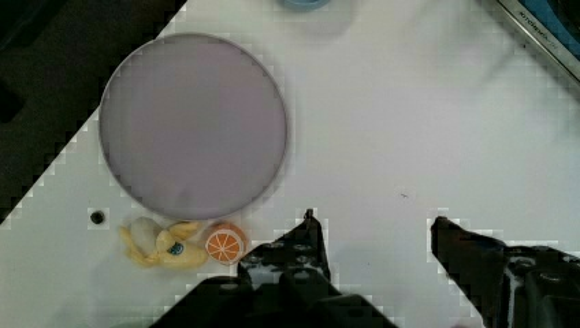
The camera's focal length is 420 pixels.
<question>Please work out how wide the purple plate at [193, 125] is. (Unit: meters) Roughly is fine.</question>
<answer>Maybe 0.23 meters.</answer>
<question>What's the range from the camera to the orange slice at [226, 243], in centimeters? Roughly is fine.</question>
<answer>About 54 centimeters from the camera.</answer>
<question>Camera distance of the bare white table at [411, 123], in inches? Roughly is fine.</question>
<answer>The bare white table at [411, 123] sits about 22 inches away.</answer>
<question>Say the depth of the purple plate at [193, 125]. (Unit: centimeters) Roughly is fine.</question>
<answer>The purple plate at [193, 125] sits about 53 centimeters away.</answer>
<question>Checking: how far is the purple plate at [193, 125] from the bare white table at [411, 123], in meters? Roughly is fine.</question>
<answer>Best guess: 0.28 meters.</answer>
